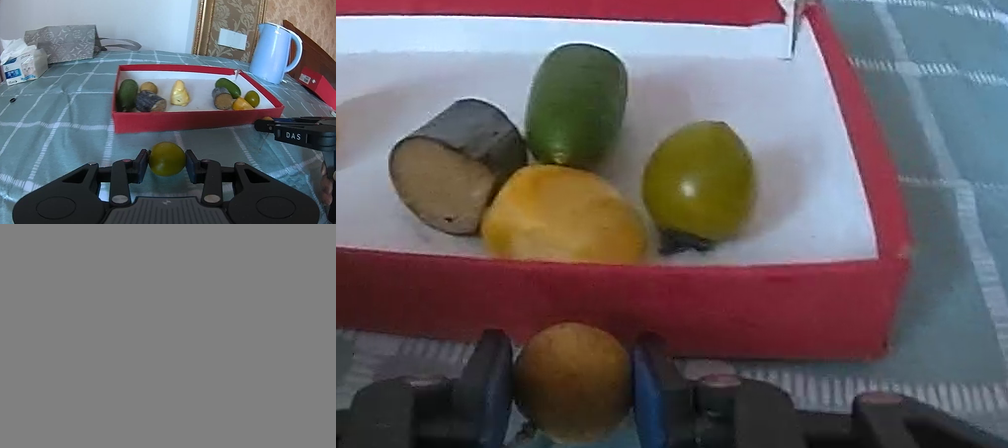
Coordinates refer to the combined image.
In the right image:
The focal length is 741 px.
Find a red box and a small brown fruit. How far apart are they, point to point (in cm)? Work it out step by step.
Red box: pixel (436, 309), depth ~ 18.3 cm
Small brown fruit: pixel (571, 382), depth ~ 12.2 cm
Offset across the image ~ 3.4 cm
Depth offset = 18.3 - 12.2 = 6.1 cm
Distance = sqrt(offset across the image**2 + depth offset**2) = sqrt(3.4**2 + 6.1**2) = 7.0 cm
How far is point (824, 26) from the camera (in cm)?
28.6
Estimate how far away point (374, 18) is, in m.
0.348
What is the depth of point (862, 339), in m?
0.176
